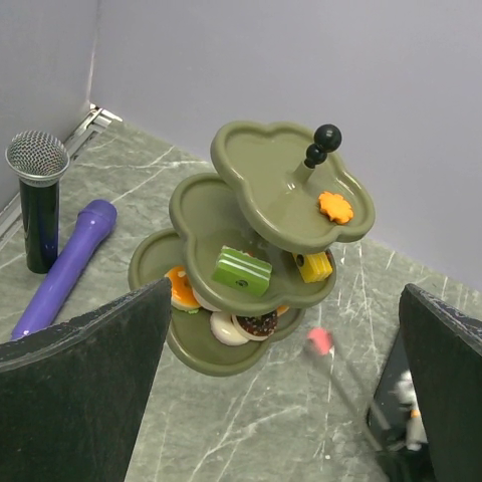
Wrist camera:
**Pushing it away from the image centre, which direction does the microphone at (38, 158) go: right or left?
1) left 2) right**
1)

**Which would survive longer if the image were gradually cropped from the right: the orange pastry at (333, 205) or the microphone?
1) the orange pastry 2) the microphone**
2)

